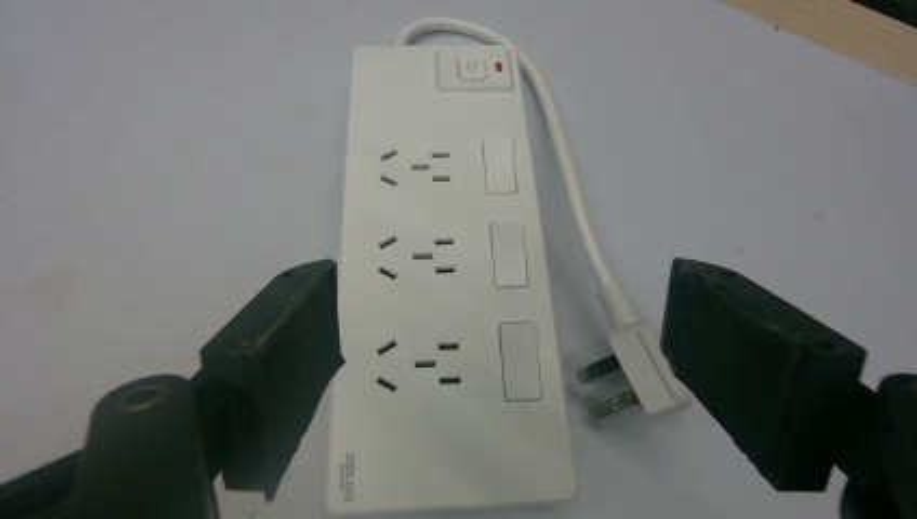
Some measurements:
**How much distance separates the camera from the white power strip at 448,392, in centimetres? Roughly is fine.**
17

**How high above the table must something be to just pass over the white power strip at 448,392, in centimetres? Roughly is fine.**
3

